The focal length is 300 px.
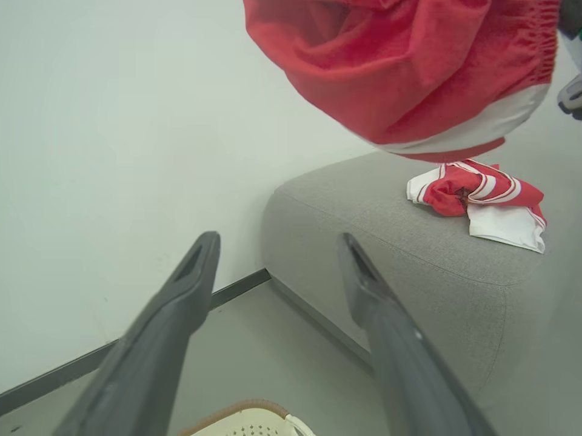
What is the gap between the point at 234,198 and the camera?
0.714 m

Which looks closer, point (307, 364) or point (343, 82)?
point (343, 82)

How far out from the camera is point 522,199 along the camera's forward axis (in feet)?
1.527

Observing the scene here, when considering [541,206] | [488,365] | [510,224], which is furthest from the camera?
[541,206]

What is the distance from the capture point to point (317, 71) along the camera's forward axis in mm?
159

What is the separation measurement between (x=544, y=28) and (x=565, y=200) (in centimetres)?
63.5

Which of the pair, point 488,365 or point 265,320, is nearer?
point 488,365

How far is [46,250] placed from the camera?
48.1 centimetres

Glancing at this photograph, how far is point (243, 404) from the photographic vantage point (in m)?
0.413

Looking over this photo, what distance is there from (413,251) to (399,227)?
0.171 feet

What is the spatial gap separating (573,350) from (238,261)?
0.839 meters

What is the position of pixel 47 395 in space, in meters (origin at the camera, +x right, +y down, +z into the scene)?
(-0.497, 0.364, 0.529)

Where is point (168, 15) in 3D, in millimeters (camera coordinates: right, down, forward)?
(-206, -342, 480)

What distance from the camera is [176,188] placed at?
0.605 m

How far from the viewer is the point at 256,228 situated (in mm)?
795

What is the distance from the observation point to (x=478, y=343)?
0.395 meters

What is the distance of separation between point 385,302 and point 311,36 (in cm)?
15.9

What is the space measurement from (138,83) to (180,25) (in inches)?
4.92

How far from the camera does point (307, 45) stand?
17.0 centimetres

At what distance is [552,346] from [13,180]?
1.144m

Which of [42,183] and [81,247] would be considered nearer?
[42,183]

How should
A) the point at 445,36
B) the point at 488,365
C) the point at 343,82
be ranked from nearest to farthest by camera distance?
1. the point at 445,36
2. the point at 343,82
3. the point at 488,365

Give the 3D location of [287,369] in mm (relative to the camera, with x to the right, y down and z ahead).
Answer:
(-6, 331, 619)
